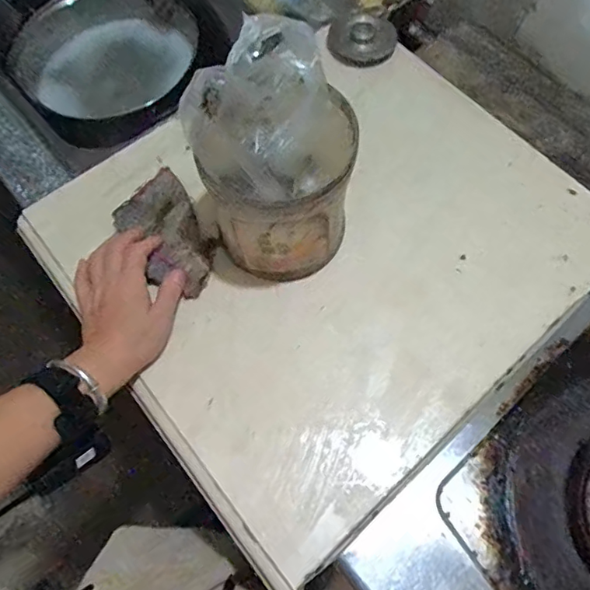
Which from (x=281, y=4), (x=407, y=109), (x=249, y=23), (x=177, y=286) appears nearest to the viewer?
(x=249, y=23)

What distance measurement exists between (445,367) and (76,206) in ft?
1.399

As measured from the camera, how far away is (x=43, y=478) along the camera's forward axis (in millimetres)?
442

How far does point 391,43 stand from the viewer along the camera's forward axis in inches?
25.49

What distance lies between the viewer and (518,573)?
35.5cm

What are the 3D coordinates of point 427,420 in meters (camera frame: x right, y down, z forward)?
(0.119, 0.111, 0.476)

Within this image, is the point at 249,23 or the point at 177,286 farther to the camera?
the point at 177,286

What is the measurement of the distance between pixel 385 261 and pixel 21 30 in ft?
2.373

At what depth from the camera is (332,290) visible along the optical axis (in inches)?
20.75

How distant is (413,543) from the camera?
1.194 ft

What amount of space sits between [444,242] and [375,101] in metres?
0.194

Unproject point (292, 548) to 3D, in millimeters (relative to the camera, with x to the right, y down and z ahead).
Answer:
(-2, 207, 443)

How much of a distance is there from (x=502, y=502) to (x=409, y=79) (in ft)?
1.594

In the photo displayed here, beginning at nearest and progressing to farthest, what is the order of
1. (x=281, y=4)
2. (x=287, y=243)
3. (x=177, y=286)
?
(x=287, y=243)
(x=177, y=286)
(x=281, y=4)

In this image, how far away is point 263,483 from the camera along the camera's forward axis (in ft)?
1.532

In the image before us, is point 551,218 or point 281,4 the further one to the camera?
point 281,4

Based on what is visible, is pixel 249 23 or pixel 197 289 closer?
pixel 249 23

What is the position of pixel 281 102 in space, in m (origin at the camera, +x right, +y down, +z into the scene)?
(-0.010, -0.140, 0.379)

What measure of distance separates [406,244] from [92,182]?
347 millimetres

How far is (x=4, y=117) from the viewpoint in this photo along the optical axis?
71.0 cm

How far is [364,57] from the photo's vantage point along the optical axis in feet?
2.089

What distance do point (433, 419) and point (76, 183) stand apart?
44.4 centimetres

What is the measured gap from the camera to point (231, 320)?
51.9 centimetres
